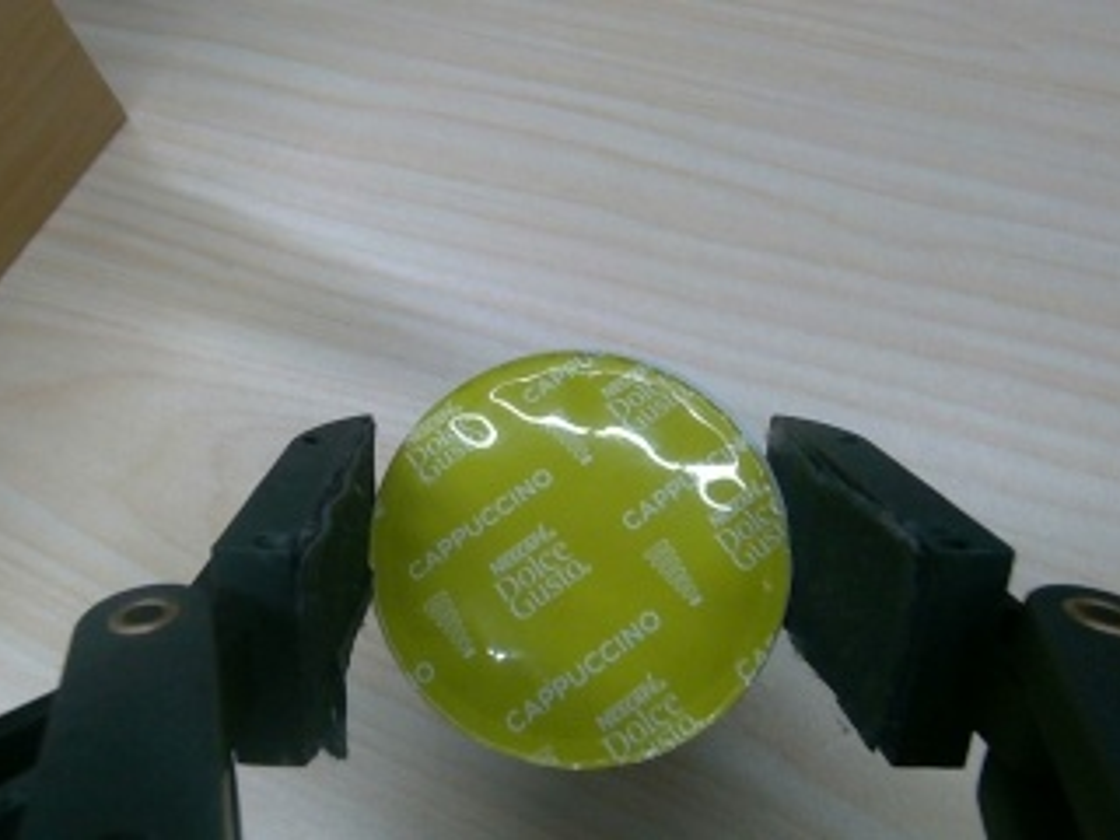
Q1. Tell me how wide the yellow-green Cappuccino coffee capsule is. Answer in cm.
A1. 4.6 cm

